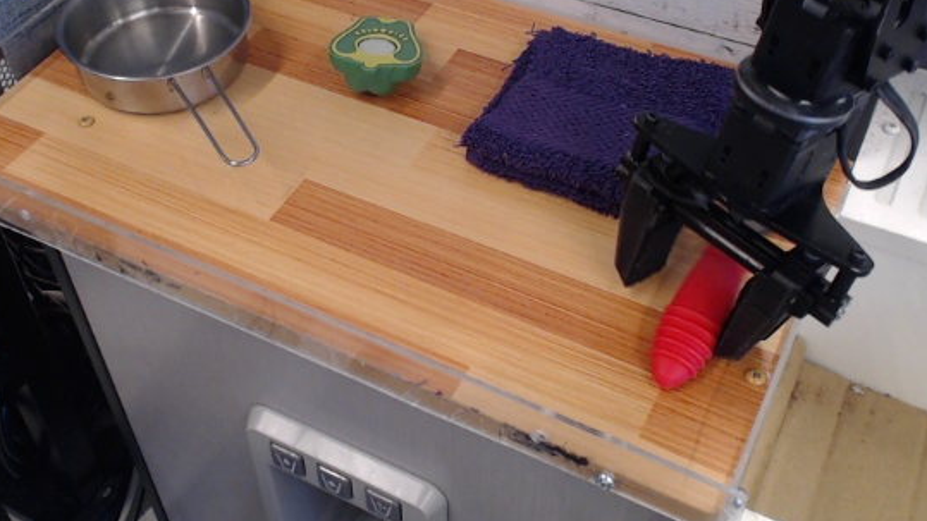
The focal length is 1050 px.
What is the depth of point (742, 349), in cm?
39.6
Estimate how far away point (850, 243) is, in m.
0.371
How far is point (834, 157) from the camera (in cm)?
39.0
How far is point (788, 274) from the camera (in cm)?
37.4
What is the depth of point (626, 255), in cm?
42.7
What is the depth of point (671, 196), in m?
0.409
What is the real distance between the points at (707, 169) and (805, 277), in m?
0.052
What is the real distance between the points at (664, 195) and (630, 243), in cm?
2.8
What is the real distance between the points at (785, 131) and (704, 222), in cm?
5.9
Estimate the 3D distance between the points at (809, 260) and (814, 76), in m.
0.073
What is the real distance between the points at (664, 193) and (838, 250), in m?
0.068
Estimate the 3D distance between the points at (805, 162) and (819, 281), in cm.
4.4
